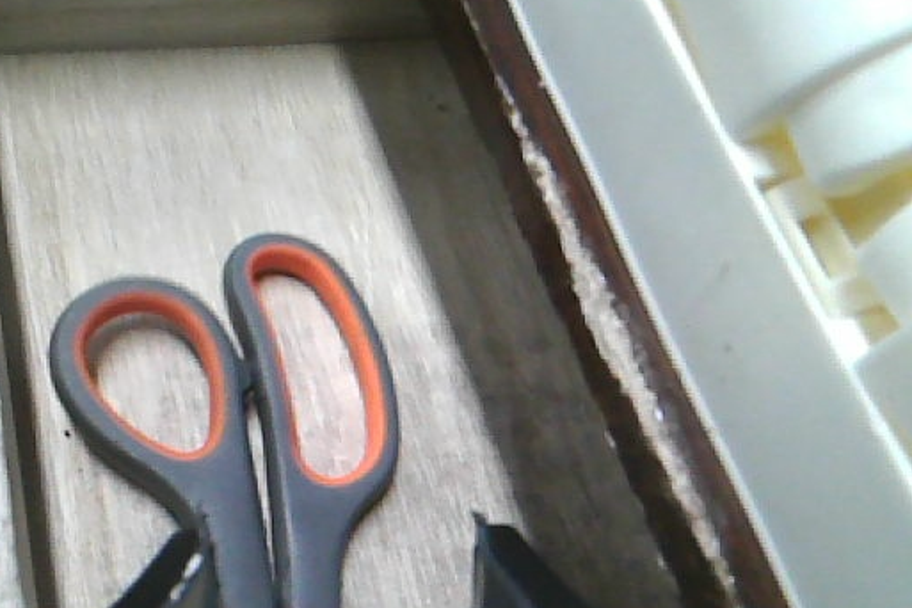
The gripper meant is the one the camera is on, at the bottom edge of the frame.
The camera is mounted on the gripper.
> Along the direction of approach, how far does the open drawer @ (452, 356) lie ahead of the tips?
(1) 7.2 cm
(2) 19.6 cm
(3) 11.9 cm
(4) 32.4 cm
3
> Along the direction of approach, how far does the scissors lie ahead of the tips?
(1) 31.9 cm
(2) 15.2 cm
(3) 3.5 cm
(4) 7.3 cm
4
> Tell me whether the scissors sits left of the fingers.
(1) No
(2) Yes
2
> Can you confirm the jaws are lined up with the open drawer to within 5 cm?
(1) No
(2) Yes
2
